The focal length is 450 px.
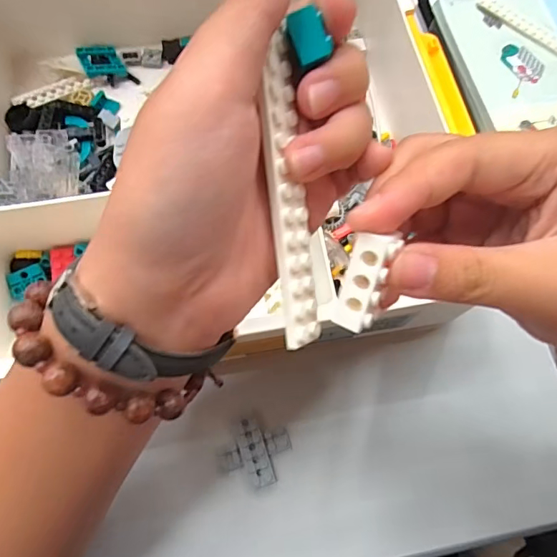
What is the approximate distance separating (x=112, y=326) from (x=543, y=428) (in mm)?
293

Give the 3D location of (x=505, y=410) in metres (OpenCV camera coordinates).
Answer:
(0.154, 0.089, 0.301)

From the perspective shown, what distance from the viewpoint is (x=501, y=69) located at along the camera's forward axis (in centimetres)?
40.1

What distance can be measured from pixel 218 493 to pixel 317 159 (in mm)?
226

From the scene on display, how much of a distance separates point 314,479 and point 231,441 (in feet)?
0.193

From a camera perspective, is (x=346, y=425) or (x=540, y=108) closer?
(x=346, y=425)

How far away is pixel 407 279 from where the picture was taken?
0.135m

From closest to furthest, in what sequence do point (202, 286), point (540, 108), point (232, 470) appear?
1. point (202, 286)
2. point (232, 470)
3. point (540, 108)

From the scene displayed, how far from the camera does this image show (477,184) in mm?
138

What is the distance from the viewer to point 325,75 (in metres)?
0.141

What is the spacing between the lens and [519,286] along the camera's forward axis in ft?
0.434

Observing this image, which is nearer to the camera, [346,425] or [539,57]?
[346,425]

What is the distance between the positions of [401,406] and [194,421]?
0.140 meters

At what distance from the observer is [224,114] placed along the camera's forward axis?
113 millimetres

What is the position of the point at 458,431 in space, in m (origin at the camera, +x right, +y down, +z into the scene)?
(0.121, 0.103, 0.300)

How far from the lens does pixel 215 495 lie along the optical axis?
280 millimetres

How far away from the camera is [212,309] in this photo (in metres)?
0.137

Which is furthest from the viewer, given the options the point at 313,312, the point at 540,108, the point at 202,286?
the point at 540,108

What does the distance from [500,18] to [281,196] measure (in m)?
0.410

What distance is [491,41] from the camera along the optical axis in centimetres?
41.1

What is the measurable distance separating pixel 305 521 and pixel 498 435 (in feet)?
0.459

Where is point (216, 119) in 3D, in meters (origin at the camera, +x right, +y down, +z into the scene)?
(-0.016, -0.040, 0.112)

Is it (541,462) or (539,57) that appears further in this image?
(539,57)
